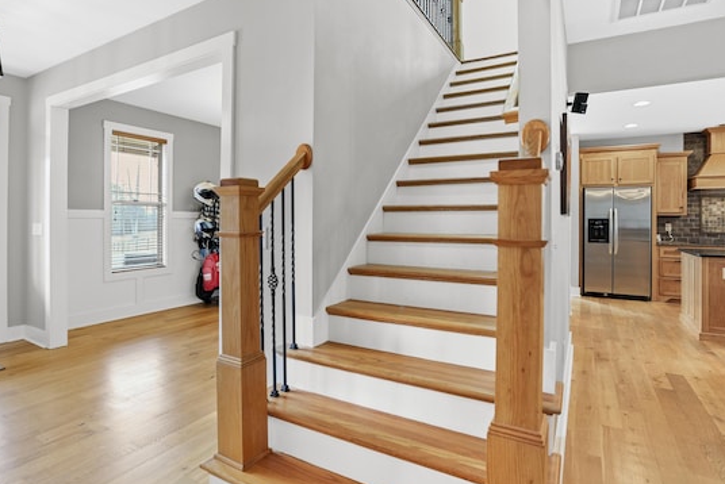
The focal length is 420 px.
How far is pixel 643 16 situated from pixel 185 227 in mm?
5681

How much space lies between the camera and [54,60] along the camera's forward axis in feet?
11.8

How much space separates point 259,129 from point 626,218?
632 centimetres

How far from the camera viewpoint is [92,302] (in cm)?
484

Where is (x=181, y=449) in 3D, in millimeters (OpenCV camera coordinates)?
(-985, 1126, 2316)

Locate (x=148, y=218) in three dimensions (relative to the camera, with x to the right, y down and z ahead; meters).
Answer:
(-2.84, -0.32, 5.51)

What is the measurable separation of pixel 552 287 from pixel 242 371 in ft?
4.69

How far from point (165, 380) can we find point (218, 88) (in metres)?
2.95

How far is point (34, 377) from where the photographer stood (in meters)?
3.28

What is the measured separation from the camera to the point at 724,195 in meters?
6.65

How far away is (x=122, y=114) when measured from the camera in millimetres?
5032

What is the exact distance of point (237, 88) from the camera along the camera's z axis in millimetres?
2397

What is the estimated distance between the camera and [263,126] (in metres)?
2.31

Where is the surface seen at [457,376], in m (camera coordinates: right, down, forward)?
(0.42, 0.59, 1.90)

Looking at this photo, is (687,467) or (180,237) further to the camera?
(180,237)

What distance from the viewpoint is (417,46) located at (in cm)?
355

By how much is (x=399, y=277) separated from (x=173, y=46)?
6.94ft

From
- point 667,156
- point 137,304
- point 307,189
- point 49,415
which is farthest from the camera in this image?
point 667,156

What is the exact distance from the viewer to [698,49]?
380 centimetres

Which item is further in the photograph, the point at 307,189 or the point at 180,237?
the point at 180,237

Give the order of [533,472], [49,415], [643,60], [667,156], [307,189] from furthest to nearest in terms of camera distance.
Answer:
[667,156]
[643,60]
[49,415]
[307,189]
[533,472]

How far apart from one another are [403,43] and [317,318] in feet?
7.40

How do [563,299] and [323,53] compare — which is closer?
[323,53]
